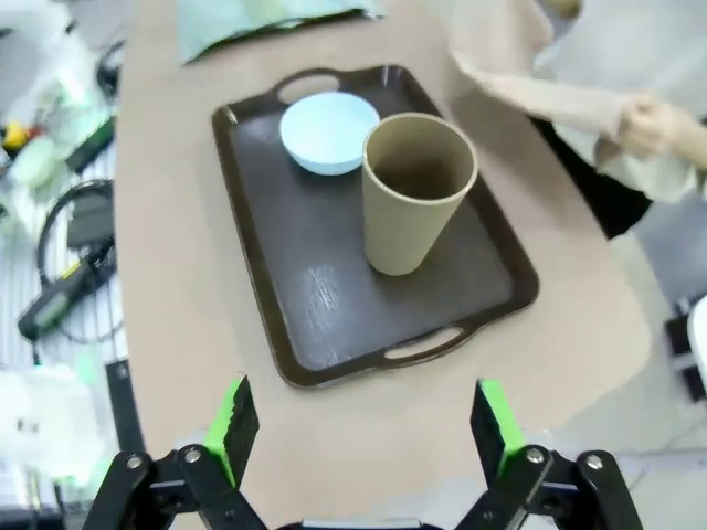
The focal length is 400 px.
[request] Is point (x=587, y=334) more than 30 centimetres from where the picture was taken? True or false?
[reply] true
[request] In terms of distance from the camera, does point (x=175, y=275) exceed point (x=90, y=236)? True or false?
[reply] false
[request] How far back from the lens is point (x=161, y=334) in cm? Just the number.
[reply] 39.4
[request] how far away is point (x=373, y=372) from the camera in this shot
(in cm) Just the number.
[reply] 38.6
